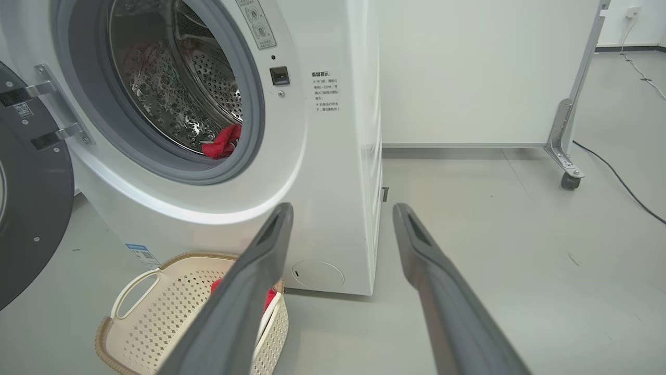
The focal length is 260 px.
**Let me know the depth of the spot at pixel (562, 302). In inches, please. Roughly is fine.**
19

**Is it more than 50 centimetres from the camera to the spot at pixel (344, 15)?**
Nope.

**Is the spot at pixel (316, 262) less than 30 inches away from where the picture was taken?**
Yep.

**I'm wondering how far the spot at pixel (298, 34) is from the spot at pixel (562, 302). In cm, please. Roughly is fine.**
66

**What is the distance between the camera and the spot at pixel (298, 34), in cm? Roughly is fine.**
26

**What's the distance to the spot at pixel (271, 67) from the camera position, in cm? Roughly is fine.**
30

